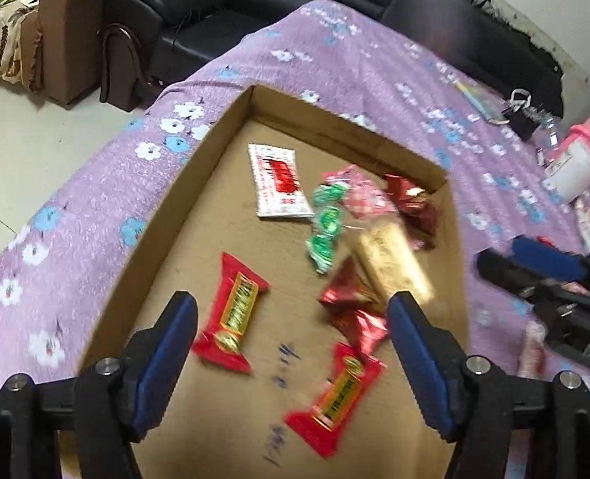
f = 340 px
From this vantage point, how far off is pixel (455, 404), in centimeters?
7.0cm

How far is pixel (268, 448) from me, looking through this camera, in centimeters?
16.0cm

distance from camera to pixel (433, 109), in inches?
18.0in

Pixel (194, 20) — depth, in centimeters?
103.6cm

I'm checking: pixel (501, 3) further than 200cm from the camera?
no

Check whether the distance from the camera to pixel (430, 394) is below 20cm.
yes

